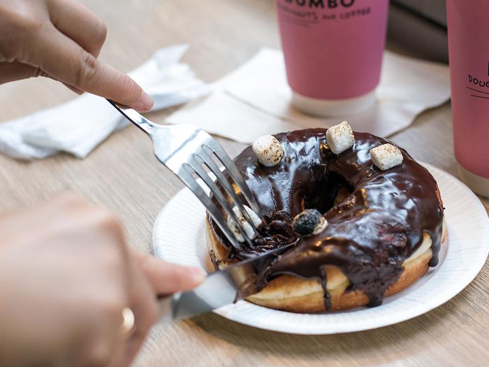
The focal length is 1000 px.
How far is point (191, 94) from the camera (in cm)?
61.6
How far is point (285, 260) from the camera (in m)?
0.404
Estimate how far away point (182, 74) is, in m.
0.636
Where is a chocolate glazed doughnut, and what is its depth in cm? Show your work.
Location: (354, 230)
Endpoints: (209, 233), (441, 218)
Size in the image = √((441 − 209)² + (233 − 218)²) = 232 px
Actual size ≈ 9.7 cm
Distance from the camera = focal length × actual size ÷ size in the image = 1000 × 9.7 ÷ 232 = 41.8 cm
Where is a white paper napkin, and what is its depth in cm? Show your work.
Location: (274, 111)
Endpoints: (167, 119), (449, 88)
Size in the image = √((449 − 167)² + (119 − 88)²) = 284 px
Actual size ≈ 17.1 cm
Distance from the camera = focal length × actual size ÷ size in the image = 1000 × 17.1 ÷ 284 = 60.2 cm
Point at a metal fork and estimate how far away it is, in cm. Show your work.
Location: (198, 165)
Endpoints: (111, 100), (256, 230)
Size in the image = √((256 − 111)² + (230 − 100)²) = 195 px
Actual size ≈ 8.4 cm
Distance from the camera = focal length × actual size ÷ size in the image = 1000 × 8.4 ÷ 195 = 43.1 cm
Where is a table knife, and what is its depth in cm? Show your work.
Location: (216, 289)
Endpoints: (158, 320), (292, 245)
Size in the image = √((292 − 158)² + (320 − 245)²) = 154 px
Actual size ≈ 6.0 cm
Distance from the camera = focal length × actual size ÷ size in the image = 1000 × 6.0 ÷ 154 = 39.0 cm
